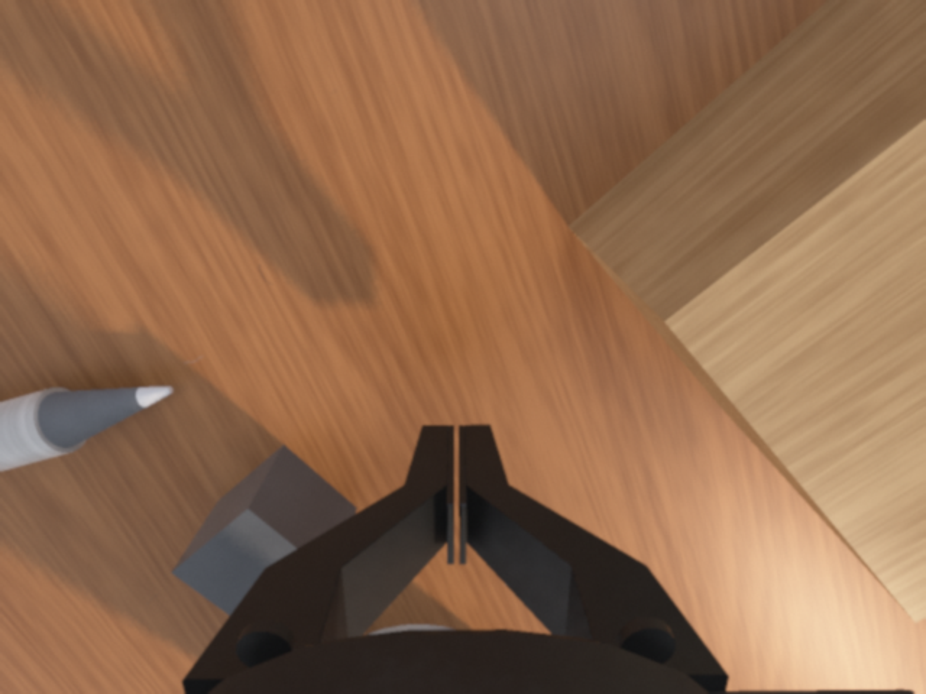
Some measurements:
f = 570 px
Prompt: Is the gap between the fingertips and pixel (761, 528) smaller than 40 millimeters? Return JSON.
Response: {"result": false}

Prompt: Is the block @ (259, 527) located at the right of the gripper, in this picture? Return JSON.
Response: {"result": false}

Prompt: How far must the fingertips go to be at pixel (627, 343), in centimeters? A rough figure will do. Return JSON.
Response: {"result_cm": 5}

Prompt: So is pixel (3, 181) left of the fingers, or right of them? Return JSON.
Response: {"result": "left"}

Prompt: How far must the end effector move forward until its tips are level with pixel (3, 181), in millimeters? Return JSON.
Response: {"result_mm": 26}

